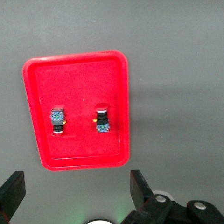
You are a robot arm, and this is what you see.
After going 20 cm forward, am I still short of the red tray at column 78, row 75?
Yes
